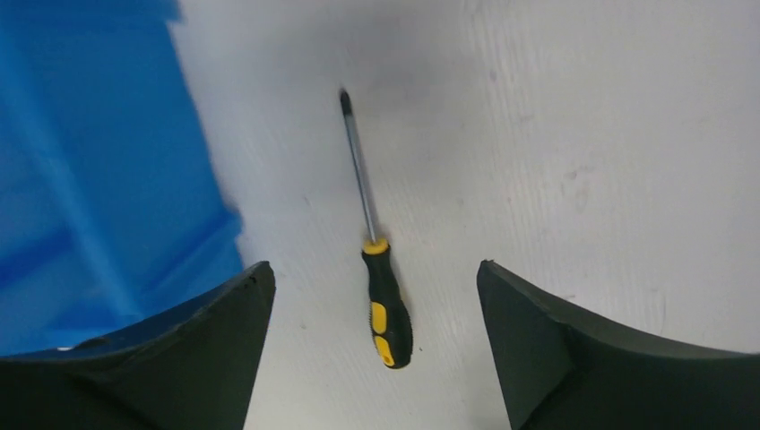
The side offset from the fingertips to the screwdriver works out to 0.8 cm right.
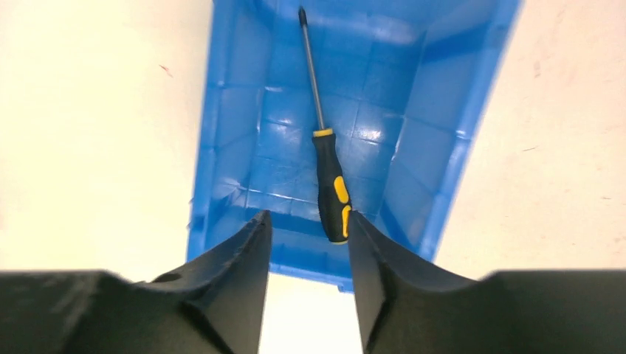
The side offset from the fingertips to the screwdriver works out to 1.9 cm right.
